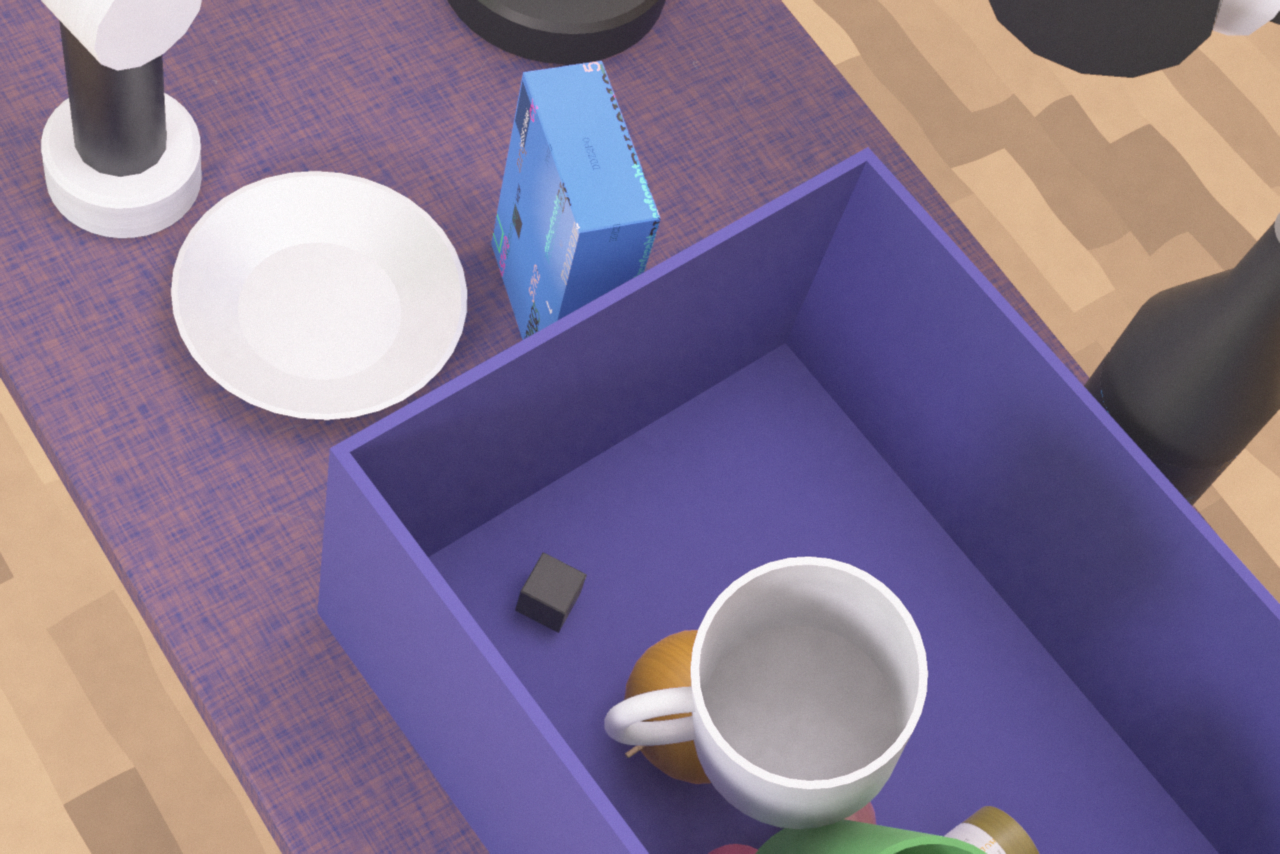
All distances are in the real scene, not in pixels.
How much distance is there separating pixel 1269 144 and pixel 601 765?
1.490 meters

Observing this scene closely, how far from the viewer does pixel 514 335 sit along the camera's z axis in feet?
3.516

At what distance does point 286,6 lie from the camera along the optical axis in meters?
1.151

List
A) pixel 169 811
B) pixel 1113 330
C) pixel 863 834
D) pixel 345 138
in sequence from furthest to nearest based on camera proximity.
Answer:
pixel 1113 330 > pixel 169 811 > pixel 345 138 > pixel 863 834

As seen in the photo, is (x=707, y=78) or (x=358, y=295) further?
(x=707, y=78)

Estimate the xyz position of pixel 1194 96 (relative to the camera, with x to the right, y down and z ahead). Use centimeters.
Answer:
(60.4, -36.0, 220.7)

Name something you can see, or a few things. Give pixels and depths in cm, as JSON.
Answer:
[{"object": "plate", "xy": [319, 295], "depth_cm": 105.9}, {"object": "box", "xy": [570, 198], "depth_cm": 93.7}]

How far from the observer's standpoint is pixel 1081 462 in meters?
0.929

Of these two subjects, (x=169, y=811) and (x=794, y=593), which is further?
(x=169, y=811)

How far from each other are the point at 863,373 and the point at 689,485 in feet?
0.350

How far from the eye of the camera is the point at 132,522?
0.984 m

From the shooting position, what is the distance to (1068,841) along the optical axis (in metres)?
0.983

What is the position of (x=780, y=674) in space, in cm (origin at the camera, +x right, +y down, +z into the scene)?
(6.2, 10.8, 88.7)

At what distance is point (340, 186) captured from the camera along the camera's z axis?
1075mm

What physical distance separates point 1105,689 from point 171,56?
0.605 metres

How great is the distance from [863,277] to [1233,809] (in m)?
0.311

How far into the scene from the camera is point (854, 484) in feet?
3.476

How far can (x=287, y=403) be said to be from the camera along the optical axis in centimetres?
100.9
